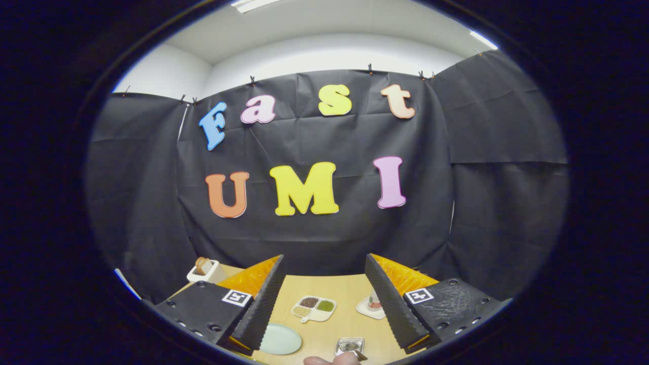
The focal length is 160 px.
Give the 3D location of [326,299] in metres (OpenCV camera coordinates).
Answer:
(-0.012, 0.556, 0.525)

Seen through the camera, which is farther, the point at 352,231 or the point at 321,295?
the point at 352,231

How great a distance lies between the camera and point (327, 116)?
3.009ft

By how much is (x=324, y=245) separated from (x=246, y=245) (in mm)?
473

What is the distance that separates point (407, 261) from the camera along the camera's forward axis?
873mm

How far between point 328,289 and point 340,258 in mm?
262

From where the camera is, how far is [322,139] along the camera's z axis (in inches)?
35.74

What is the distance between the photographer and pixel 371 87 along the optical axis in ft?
3.079

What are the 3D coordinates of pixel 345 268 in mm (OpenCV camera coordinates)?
(97, 569, 850)

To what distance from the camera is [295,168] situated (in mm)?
886

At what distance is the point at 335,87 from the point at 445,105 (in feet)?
2.694

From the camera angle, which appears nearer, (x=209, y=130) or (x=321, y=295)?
(x=321, y=295)

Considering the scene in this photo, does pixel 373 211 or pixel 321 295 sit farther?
pixel 373 211

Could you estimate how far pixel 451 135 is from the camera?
2.784ft

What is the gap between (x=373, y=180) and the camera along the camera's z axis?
0.900m

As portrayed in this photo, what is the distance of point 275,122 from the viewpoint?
0.879m

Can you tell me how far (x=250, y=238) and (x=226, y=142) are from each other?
69.2 centimetres
